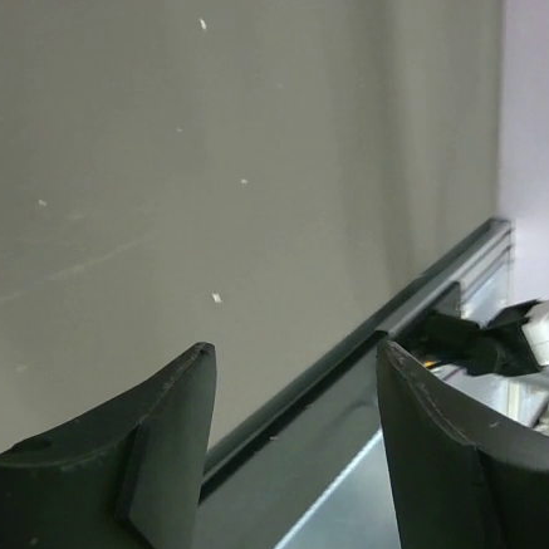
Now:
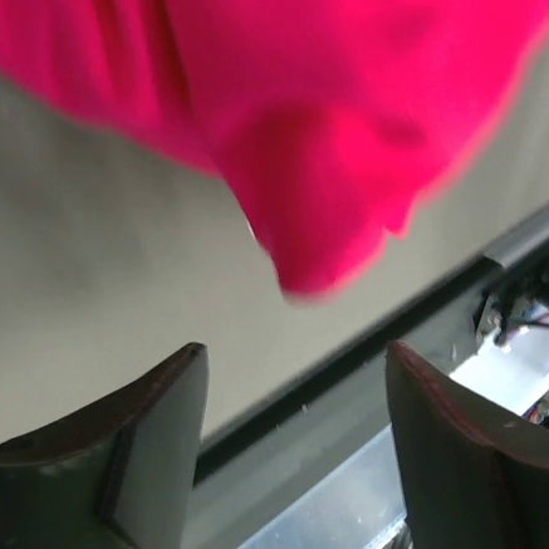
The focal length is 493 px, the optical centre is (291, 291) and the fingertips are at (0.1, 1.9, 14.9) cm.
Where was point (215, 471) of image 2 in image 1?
[208, 496]
